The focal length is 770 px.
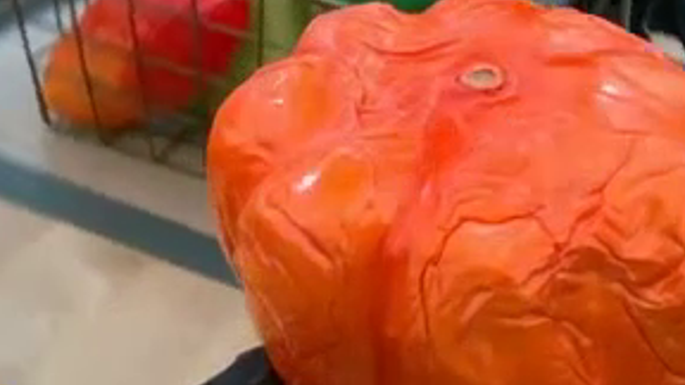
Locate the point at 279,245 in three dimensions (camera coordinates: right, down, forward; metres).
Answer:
(-0.007, 0.006, 0.088)

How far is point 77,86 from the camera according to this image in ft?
1.26

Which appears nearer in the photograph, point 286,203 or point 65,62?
point 286,203

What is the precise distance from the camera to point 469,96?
9.4 cm

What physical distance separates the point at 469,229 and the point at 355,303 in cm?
1.5

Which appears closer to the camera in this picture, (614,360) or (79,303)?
(614,360)

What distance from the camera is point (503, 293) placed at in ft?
0.25

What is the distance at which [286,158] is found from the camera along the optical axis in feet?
0.31

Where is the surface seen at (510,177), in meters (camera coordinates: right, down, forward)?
(0.018, -0.002, 0.084)

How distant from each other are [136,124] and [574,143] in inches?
13.88

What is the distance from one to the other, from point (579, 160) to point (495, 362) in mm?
25

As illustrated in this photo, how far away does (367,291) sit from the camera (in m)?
0.08

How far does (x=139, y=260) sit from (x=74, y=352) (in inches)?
2.27

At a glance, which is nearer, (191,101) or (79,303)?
(79,303)

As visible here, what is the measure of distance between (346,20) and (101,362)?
0.23 metres

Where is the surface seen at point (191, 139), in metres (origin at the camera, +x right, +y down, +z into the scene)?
(-0.079, -0.027, 0.423)

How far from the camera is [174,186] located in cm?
39.1

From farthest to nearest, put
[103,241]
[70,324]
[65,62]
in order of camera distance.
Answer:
[65,62] → [103,241] → [70,324]

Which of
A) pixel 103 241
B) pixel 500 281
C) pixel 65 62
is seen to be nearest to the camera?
pixel 500 281

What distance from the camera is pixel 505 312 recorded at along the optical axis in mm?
77

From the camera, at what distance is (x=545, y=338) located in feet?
0.25

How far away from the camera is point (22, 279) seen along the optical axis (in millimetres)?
325
